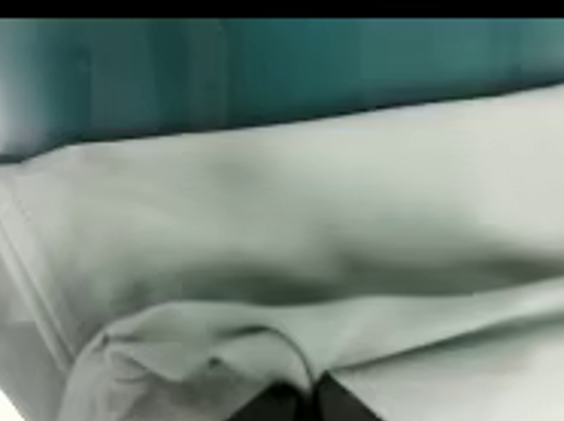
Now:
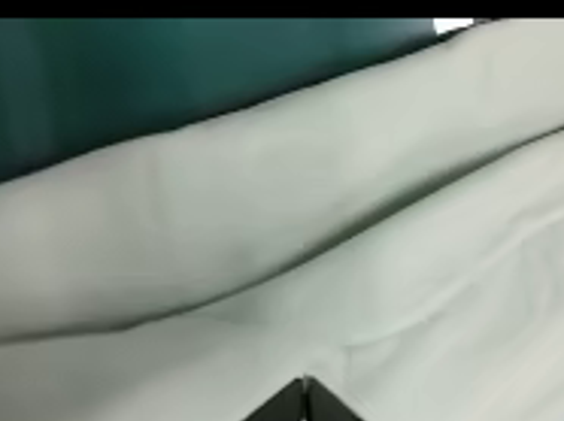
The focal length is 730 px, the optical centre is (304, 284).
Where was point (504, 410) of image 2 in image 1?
out of view
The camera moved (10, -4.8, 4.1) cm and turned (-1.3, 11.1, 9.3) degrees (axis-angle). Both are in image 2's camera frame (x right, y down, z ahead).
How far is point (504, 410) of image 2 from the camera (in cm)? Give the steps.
Same point in image 1: out of view, so can't triangulate
Depth ≈ 35.1 cm
